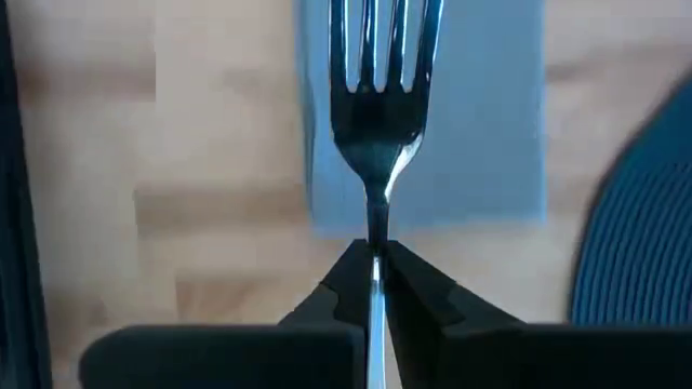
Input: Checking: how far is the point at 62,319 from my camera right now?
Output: 18.0 cm
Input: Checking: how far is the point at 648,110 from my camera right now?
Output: 18.5 cm
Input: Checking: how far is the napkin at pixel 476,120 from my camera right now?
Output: 18.1 cm
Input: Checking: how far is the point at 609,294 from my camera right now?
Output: 19.0 cm
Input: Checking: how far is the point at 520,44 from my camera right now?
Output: 17.9 cm
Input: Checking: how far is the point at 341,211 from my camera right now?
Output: 18.1 cm
